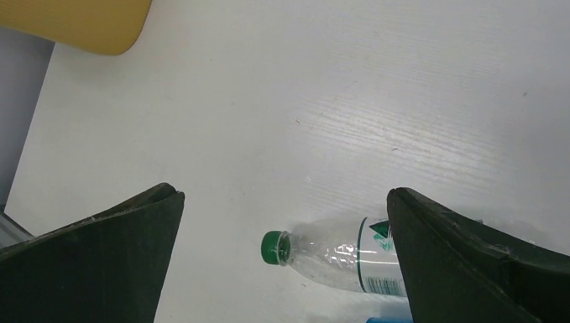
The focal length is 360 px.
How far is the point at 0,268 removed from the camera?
0.198 ft

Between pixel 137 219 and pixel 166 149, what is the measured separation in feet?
1.27

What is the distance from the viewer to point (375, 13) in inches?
14.21

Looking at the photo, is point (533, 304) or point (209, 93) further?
point (209, 93)

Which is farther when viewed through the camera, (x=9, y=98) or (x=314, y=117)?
(x=9, y=98)

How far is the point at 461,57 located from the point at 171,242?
0.981ft

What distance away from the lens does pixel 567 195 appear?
0.28 meters

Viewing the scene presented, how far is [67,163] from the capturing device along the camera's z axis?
1.886 feet

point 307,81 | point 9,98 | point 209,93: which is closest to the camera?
point 307,81

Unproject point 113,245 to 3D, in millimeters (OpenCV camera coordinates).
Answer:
(-44, 21, 94)

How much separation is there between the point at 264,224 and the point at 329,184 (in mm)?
88

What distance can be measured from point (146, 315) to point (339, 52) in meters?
0.32

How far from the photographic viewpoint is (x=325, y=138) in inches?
14.80

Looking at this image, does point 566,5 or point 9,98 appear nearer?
point 566,5

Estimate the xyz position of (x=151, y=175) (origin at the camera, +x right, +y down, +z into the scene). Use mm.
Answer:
(-178, 19, 487)

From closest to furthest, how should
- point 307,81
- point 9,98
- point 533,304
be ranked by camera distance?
point 533,304
point 307,81
point 9,98

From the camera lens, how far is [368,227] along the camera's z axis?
0.30 meters

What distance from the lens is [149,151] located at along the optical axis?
0.49 metres

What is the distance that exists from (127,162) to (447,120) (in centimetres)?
41.5

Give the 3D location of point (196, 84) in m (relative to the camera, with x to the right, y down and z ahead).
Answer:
(-0.115, -0.100, 0.465)

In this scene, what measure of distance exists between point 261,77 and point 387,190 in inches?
7.58

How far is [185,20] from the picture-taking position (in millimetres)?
485

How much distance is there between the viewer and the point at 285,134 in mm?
398
